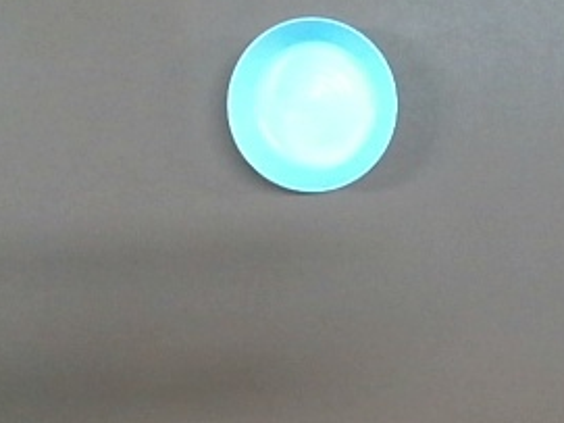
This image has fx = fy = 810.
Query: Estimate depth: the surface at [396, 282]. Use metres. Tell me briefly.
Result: 0.631 m.
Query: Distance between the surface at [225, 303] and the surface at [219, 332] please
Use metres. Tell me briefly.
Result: About 0.025 m, straight-line.
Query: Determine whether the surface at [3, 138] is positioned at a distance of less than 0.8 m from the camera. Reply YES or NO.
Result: YES.
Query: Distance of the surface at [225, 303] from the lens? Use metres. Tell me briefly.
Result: Depth: 0.649 m.
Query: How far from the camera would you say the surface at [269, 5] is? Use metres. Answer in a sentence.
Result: The camera is 0.614 m from the surface at [269, 5].
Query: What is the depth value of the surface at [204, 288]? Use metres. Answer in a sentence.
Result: I'd say 0.649 m.
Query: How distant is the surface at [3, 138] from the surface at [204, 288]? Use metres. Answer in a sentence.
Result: It comes to 0.195 m.
